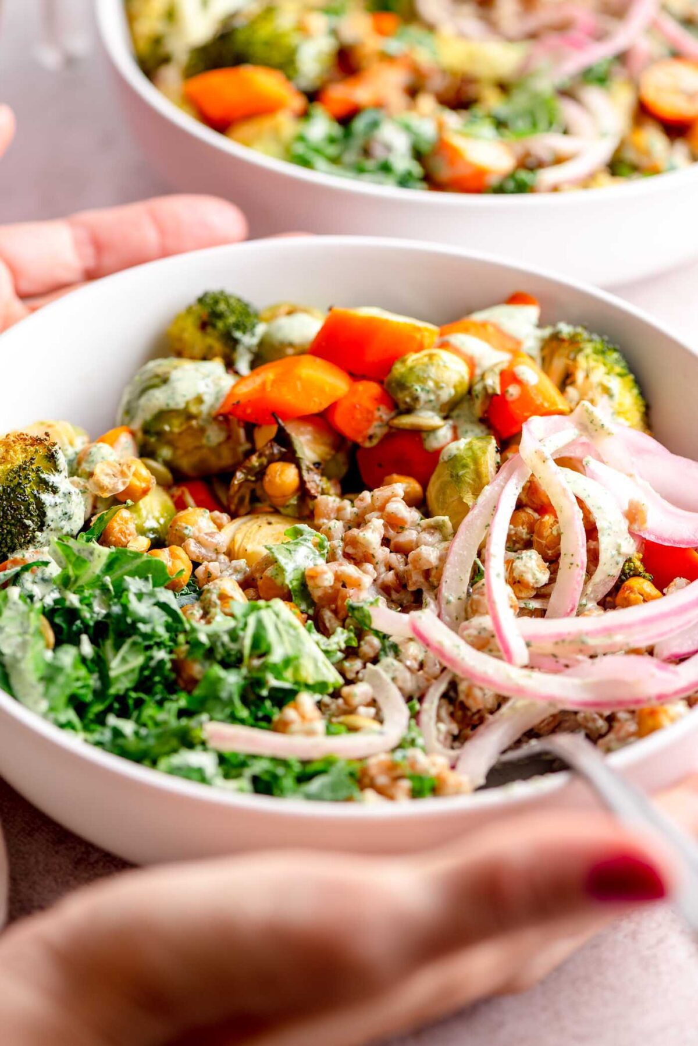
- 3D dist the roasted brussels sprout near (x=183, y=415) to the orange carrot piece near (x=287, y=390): 3 cm
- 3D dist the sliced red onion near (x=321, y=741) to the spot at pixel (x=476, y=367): 15 cm
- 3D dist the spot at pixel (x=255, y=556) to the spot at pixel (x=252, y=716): 7 cm
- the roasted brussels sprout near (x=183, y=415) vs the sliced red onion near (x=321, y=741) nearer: The sliced red onion
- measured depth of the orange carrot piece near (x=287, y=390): 46 cm
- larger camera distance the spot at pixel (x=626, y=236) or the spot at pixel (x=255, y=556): The spot at pixel (x=626, y=236)
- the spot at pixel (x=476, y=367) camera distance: 47 cm
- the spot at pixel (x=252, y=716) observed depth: 37 cm
